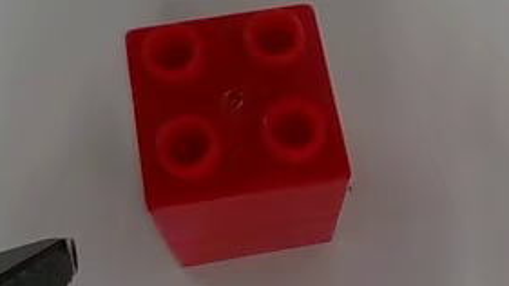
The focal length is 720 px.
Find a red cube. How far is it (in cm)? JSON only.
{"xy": [238, 123], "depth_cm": 10.6}
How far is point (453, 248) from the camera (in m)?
0.137
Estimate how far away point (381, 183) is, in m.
0.141
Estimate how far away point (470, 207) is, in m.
0.140
